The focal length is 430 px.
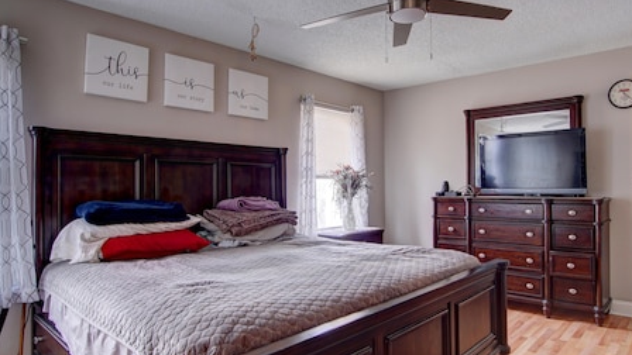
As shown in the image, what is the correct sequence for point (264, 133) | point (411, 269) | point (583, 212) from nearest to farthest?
point (411, 269) → point (583, 212) → point (264, 133)

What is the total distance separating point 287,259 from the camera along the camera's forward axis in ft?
8.14

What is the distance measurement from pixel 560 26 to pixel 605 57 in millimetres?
969

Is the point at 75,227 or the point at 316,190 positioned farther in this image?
the point at 316,190

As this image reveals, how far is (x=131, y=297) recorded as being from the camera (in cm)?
173

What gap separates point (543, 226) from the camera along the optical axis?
12.1 feet

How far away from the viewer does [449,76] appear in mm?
4738

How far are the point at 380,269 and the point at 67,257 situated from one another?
188 cm

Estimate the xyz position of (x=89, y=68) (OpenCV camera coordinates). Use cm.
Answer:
(-153, -75, 309)

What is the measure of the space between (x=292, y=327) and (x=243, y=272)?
782 millimetres

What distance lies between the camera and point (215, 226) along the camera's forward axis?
3.23 m

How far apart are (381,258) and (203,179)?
1788 mm

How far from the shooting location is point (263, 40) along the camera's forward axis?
12.1 feet

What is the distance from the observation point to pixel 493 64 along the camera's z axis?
421 centimetres

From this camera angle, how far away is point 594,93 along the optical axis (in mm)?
3815

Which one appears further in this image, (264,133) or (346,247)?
(264,133)

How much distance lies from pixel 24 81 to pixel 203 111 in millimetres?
1225

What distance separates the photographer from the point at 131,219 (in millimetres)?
2783

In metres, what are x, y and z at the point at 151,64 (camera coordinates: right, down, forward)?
(-1.25, -0.87, 3.43)

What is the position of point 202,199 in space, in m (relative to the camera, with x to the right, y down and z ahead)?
(-0.90, 0.18, 3.56)

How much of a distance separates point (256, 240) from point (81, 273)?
47.0 inches

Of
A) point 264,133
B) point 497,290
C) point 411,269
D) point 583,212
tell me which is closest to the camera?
point 411,269

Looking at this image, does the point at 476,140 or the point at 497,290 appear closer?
the point at 497,290
